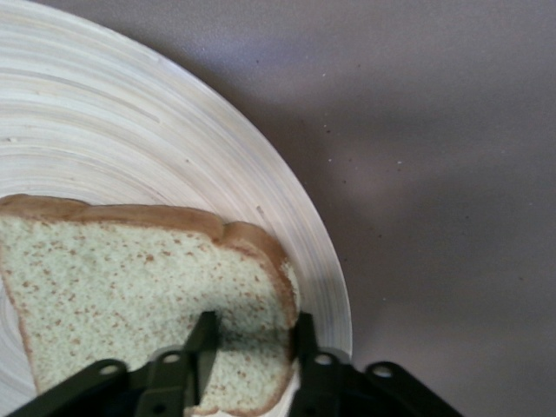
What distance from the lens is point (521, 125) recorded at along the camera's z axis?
0.159 meters

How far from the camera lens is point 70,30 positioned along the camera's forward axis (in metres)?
0.116

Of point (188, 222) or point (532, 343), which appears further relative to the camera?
point (532, 343)

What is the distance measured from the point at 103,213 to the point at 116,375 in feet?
0.219

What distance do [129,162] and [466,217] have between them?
6.50 inches

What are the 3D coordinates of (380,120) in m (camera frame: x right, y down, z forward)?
(0.048, -0.043, 0.159)

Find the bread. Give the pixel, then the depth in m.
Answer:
[131,287], 0.146 m

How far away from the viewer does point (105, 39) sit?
0.380 ft

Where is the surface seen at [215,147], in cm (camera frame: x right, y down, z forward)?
(-2.5, -2.5, 13.2)

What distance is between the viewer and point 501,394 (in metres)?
0.207

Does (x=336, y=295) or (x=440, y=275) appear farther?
(x=440, y=275)

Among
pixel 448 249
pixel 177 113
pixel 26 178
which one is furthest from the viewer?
pixel 448 249

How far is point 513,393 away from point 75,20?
0.295 metres

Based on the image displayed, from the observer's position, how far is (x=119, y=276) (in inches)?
5.72

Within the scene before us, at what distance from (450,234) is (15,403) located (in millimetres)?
275

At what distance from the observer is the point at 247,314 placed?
14.3 centimetres

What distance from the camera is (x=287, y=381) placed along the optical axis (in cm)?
15.5

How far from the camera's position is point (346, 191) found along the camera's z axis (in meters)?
0.170
